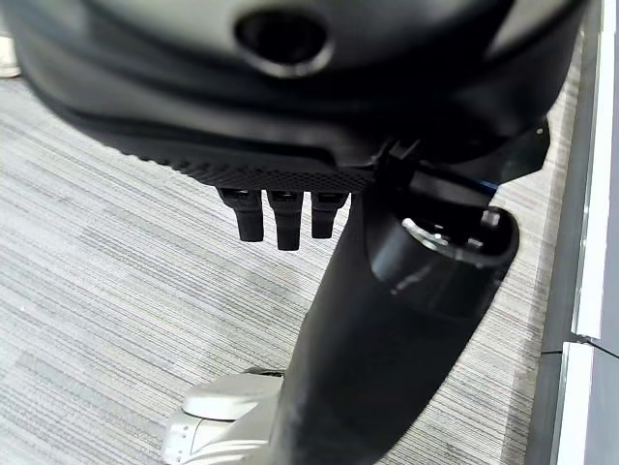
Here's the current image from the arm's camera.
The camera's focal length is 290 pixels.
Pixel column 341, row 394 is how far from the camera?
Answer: 10.0 centimetres.
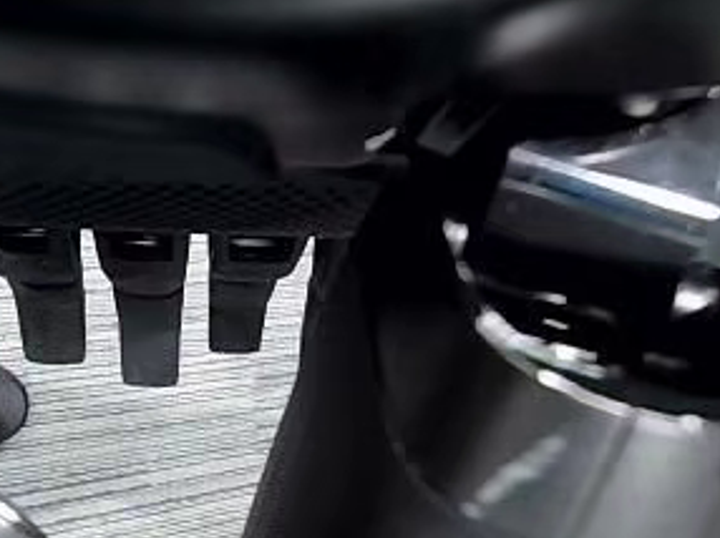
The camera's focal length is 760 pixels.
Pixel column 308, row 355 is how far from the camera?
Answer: 9.1 centimetres.
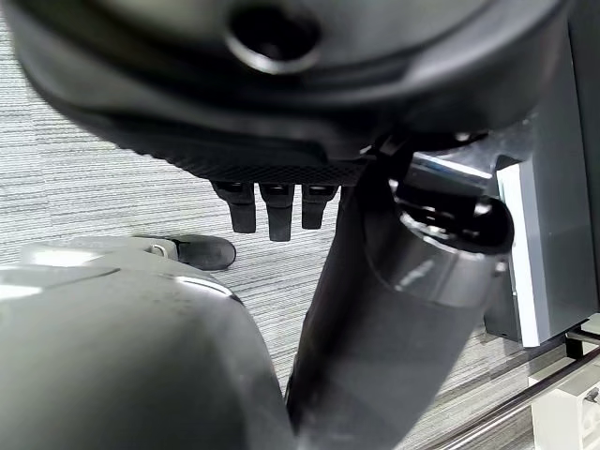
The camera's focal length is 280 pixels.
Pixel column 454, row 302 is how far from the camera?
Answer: 7.0 centimetres.
